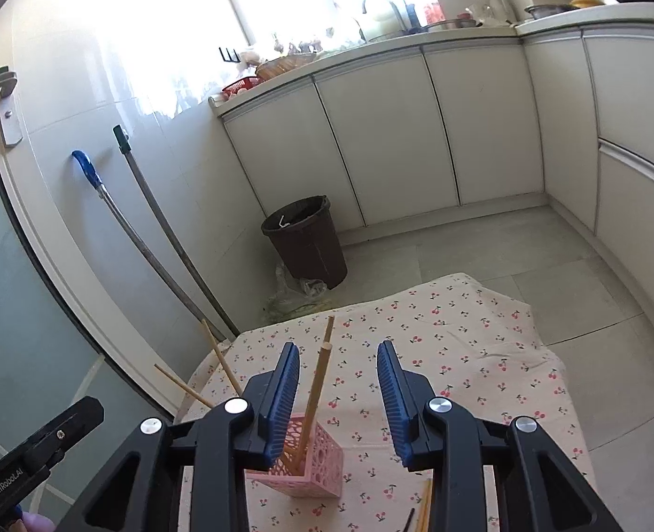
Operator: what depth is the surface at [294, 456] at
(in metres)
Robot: 0.264 metres
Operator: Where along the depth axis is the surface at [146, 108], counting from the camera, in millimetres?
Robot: 645 millimetres
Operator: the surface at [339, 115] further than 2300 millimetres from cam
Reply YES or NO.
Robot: NO
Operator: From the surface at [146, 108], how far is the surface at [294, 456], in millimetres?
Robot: 924 millimetres
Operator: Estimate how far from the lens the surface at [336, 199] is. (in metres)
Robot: 1.147 metres
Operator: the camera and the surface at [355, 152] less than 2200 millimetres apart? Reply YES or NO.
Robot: YES
